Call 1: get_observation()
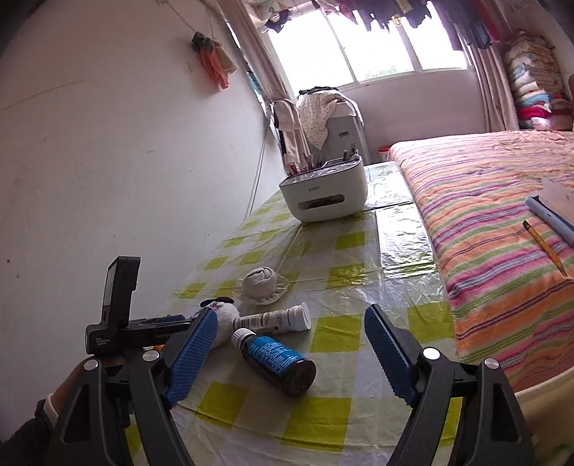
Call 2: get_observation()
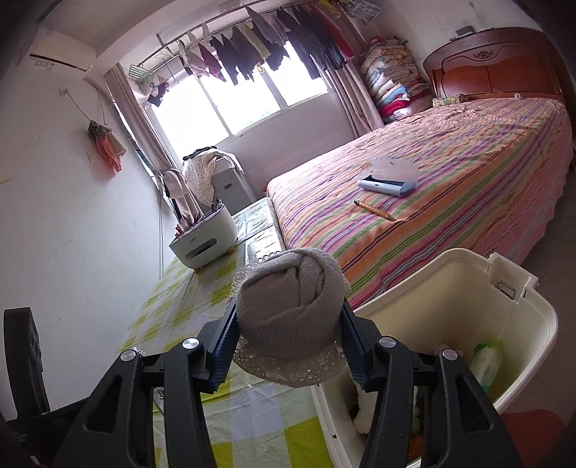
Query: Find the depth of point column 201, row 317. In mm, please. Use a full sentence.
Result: Point column 201, row 317 has a depth from the camera of 384 mm.
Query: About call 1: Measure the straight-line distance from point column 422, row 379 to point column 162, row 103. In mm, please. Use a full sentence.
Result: The 3D distance between point column 422, row 379 and point column 162, row 103 comes to 1103 mm.
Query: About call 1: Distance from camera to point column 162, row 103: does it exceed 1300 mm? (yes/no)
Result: no
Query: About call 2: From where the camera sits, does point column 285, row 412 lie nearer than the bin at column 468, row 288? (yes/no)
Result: yes
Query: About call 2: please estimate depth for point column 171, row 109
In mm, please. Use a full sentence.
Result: The camera sees point column 171, row 109 at a depth of 2157 mm.
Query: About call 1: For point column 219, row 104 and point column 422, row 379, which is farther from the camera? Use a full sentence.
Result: When point column 219, row 104 and point column 422, row 379 are compared by camera distance, the farther is point column 219, row 104.
